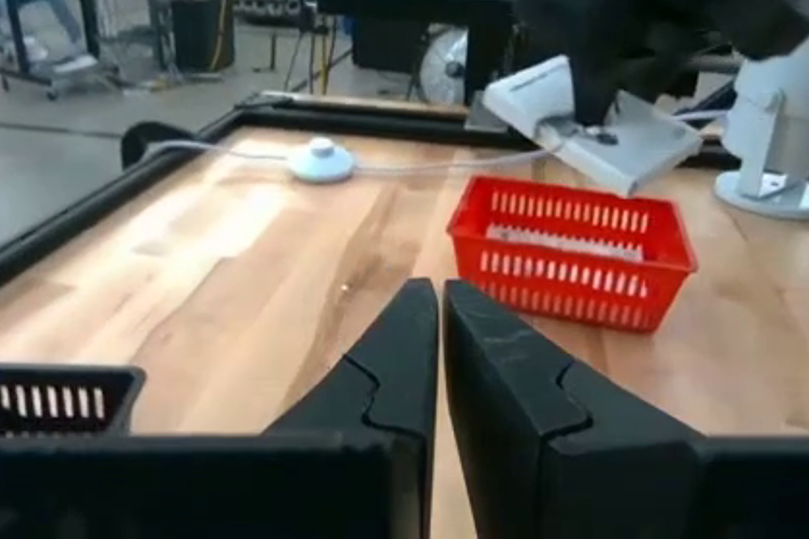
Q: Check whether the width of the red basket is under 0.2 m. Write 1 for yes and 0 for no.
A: 1
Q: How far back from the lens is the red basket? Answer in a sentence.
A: The red basket sits about 0.413 m away.
